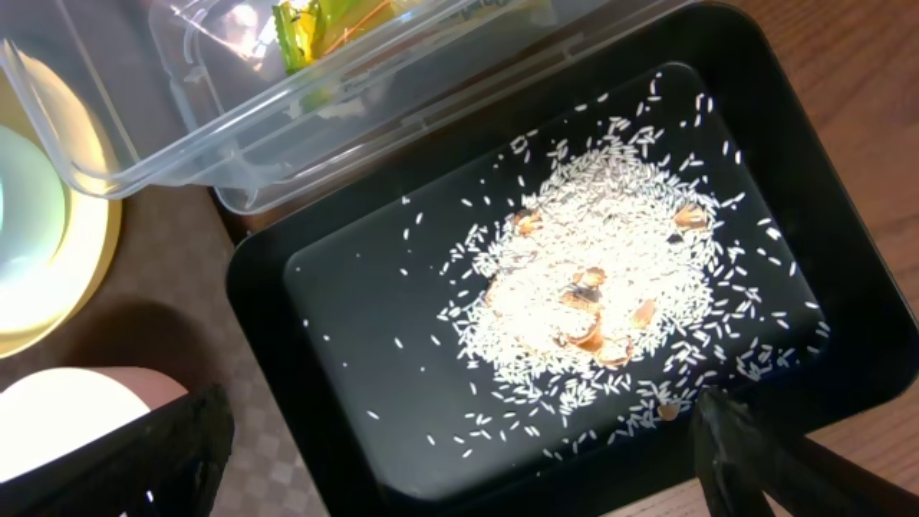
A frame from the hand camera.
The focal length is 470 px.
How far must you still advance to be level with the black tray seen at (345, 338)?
~14.7cm

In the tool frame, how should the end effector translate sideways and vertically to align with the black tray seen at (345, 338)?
Left by 6.3cm / down by 7.9cm

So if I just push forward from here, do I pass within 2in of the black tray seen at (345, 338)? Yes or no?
No

